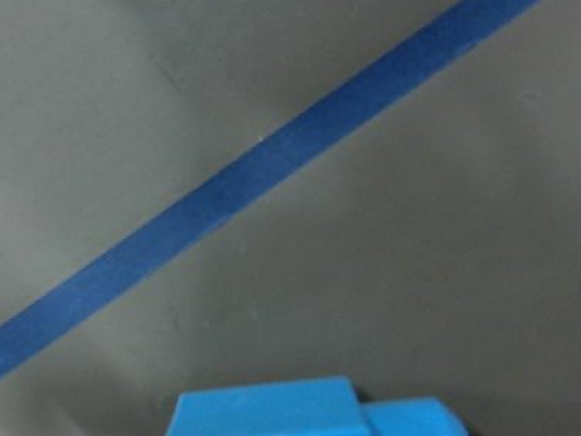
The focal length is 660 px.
What's the range from the camera to the surface at (x=352, y=87), in inches?
=> In camera coordinates, the surface at (x=352, y=87) has a depth of 5.9 in.
what depth is the surface at (x=425, y=6) at
Use inches.
=> The range from the camera to the surface at (x=425, y=6) is 5.8 in.
the depth at the surface at (x=308, y=309), in inches?
=> Measured from the camera, the surface at (x=308, y=309) is 6.0 in away.
Is the surface at (x=412, y=27) out past 2 in from the camera?
=> yes
